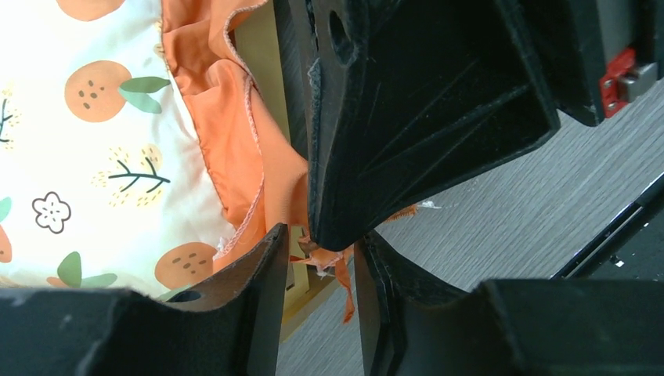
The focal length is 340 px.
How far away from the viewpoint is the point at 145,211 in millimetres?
185

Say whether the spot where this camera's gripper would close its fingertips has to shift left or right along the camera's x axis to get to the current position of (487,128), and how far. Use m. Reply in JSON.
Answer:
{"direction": "right", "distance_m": 0.047}

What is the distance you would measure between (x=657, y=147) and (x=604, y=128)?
0.102 feet

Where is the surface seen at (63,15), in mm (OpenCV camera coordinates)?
(-143, -92, 178)

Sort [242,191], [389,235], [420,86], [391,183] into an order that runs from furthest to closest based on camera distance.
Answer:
[389,235] > [242,191] > [391,183] > [420,86]

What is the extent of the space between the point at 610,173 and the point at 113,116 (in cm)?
30.7

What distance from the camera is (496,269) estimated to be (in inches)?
10.07

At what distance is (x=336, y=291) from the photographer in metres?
0.307

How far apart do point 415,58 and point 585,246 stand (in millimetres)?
236

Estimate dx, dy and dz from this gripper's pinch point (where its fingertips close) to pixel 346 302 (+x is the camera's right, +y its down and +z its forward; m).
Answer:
(0.015, 0.076, 0.131)

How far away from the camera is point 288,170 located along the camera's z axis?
149mm

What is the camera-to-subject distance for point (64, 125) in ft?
0.587

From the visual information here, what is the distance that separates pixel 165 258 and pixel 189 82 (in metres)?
0.104

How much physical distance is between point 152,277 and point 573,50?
8.46 inches

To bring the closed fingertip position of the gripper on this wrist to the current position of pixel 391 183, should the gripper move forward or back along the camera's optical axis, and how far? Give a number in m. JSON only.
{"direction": "back", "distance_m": 0.049}

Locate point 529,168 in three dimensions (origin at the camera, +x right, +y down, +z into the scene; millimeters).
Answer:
(141, -14, 239)

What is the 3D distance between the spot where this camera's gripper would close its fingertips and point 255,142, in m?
0.056

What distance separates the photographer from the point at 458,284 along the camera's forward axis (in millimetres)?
267

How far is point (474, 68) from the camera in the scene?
0.258 feet

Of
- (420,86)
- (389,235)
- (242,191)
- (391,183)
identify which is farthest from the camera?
(389,235)

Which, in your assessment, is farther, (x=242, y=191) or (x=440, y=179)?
(x=242, y=191)

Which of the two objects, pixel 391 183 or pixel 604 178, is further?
pixel 604 178

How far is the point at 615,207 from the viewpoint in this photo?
22.4 centimetres

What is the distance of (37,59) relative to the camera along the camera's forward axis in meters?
0.178

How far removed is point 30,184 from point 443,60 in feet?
0.736

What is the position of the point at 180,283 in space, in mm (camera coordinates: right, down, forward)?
(-90, 56, 200)

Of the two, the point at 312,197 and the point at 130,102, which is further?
the point at 130,102
